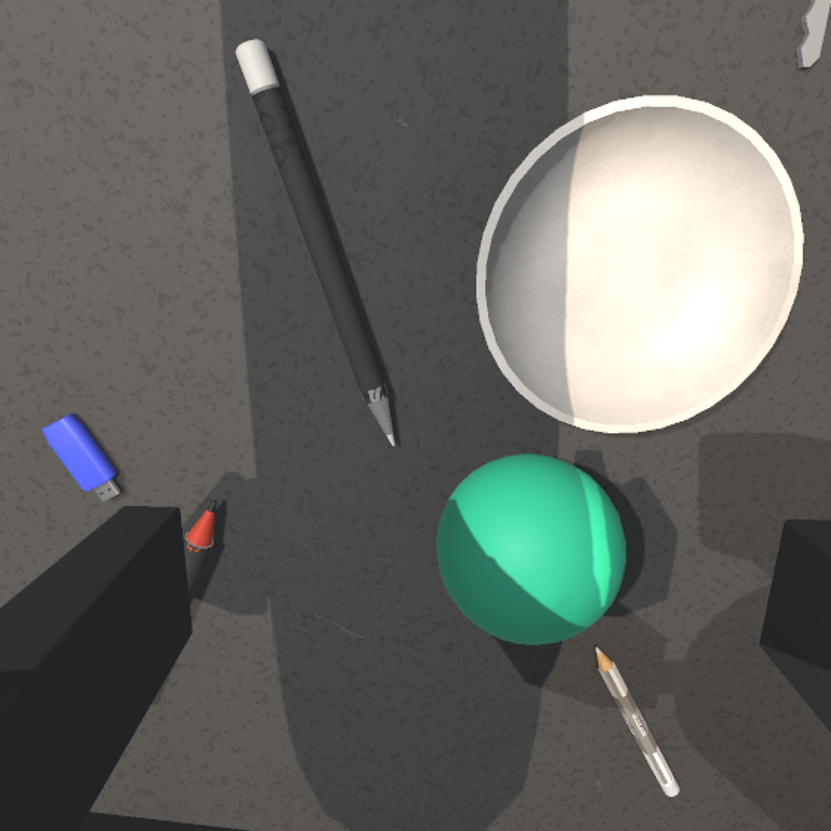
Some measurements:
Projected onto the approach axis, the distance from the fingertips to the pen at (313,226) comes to 12.9 cm.
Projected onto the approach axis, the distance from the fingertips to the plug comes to 12.8 cm.
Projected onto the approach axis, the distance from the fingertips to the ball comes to 8.3 cm.
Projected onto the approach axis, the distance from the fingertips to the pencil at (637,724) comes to 14.6 cm.
